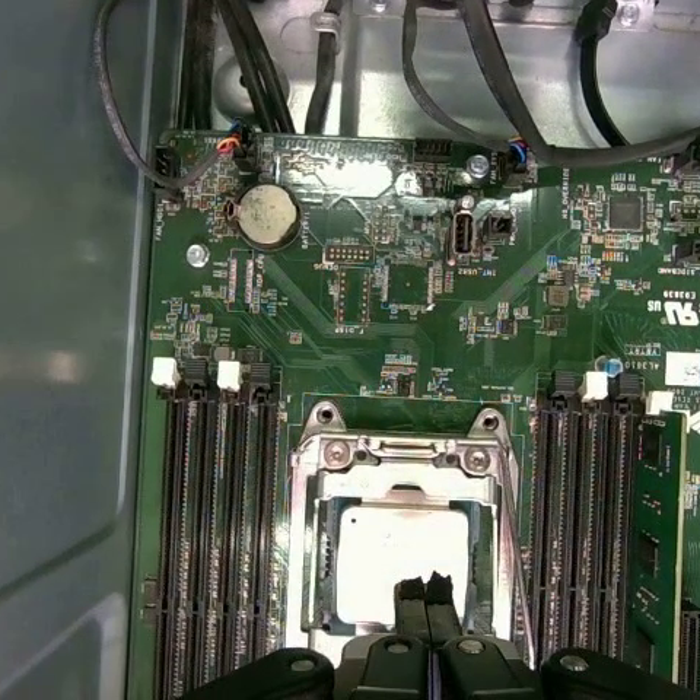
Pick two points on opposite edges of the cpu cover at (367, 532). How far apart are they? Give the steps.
Physical size ≈ 7.4 cm
Edge pixels: (289, 531), (509, 536)
Apparent size = sqrt((509 - 289)^2 + (536 - 531)^2) = 220 px
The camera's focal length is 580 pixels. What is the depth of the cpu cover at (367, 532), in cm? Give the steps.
Distance from the camera = focal length * physical size / apparent size = 580 * 7.4 / 220 = 19.5 cm
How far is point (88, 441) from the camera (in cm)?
16.7
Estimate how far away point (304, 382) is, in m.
0.197
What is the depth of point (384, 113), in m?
0.214
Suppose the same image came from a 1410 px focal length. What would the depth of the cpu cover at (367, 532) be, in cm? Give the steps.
Distance from the camera = focal length * physical size / apparent size = 1410 * 7.4 / 220 = 47.4 cm
